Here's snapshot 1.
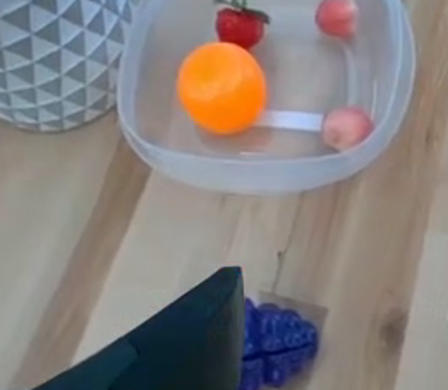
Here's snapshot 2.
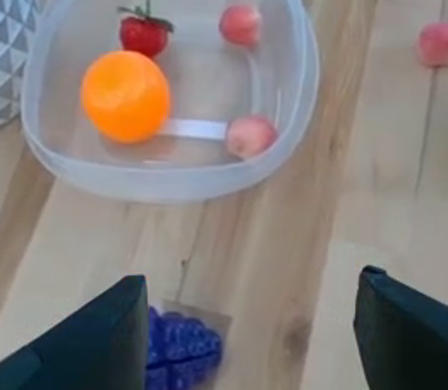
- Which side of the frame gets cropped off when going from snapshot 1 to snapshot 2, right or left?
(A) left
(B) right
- A
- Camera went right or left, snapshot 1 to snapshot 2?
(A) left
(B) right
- B
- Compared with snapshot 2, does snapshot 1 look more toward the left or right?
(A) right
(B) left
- B
